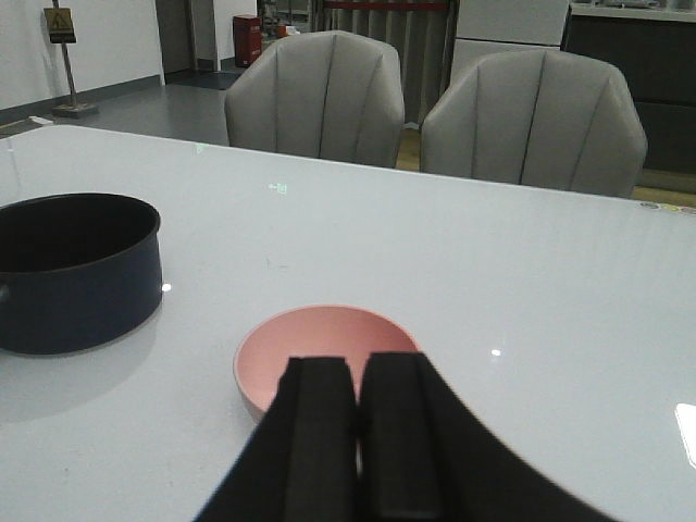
Along the optical axis, the surface at (593, 484) is offset behind the surface at (334, 435) by 284 mm.
Judging by eye, the surface at (658, 424) is 419 mm from the camera.
The depth of the surface at (641, 414) is 428 mm.
The z-distance from the camera to the surface at (67, 365) is 455 mm.
The estimated depth of the surface at (381, 67) from the camera is 1326 mm.
The range from the camera to the surface at (450, 342) is 503 mm.
The straight-line distance between the surface at (593, 484) and the surface at (641, 414) is 96 mm.
